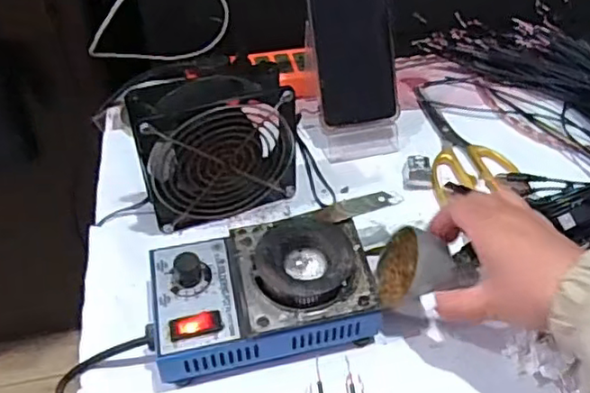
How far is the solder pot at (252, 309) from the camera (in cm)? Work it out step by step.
Edges: (153, 330), (375, 279)
True span ≈ 16.3 cm
Span in pixels = sqrt((375 - 153)^2 + (330 - 279)^2) = 228 px
Focal length ≈ 620 px
Depth = focal length * true span / span in pixels = 620 * 16.3 / 228 = 44.3 cm
